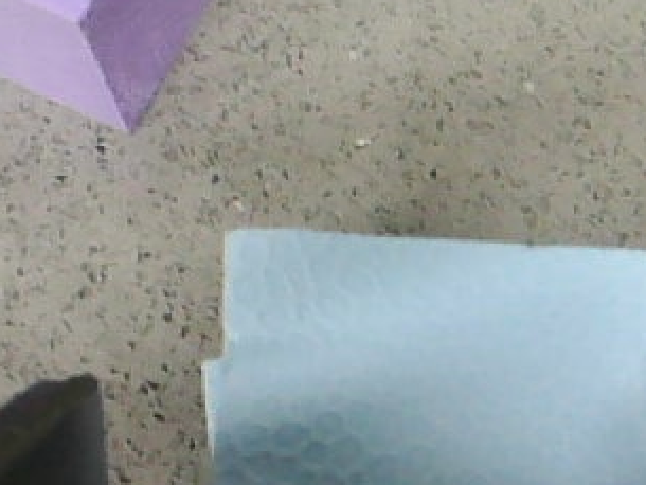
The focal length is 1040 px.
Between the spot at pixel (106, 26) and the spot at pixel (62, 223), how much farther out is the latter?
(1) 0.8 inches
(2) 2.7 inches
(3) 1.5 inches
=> 3
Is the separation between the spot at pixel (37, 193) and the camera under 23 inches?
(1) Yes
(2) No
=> 1
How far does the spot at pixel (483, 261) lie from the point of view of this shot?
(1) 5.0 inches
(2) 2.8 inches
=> 1
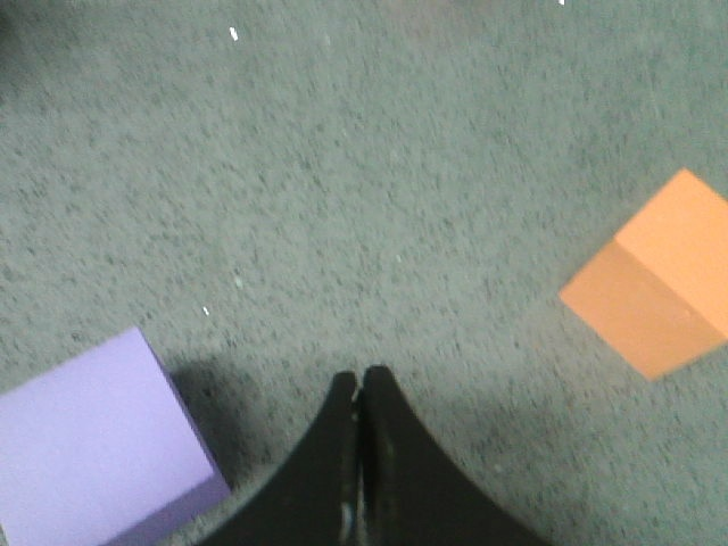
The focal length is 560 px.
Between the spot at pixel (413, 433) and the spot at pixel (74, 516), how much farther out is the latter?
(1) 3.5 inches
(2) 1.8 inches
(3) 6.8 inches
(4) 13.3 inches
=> 1
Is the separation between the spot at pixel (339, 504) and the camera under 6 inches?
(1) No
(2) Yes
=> 2
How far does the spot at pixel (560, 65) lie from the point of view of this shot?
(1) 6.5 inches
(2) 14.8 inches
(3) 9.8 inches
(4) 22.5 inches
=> 2
